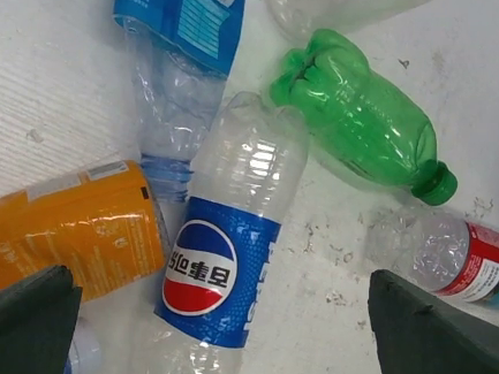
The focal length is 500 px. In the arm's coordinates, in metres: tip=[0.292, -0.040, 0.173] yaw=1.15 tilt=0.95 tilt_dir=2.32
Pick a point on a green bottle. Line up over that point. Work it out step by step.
Green bottle: at (370, 126)
Where the gripper would land: (125, 248)
Offset right in the image ≈ 0.156 m
Offset up in the image ≈ 0.071 m
Image right, in the arm's axes = (cos(yaw), sin(yaw)) = (cos(1.15), sin(1.15)) = (0.408, 0.913)
Image up, in the arm's axes = (-sin(yaw), cos(yaw)) = (-0.913, 0.408)
Move = offset right * image right + offset up * image up = 0.156 * (0.408, 0.913) + 0.071 * (-0.913, 0.408) = (-0.001, 0.171) m
New position = tip + move = (0.292, -0.040) + (-0.001, 0.171) = (0.291, 0.131) m
Distance to move = sqrt((-0.001)^2 + 0.171^2) = 0.171 m
Lined up already (within 0.02 m)? 0.171 >= 0.02, so no
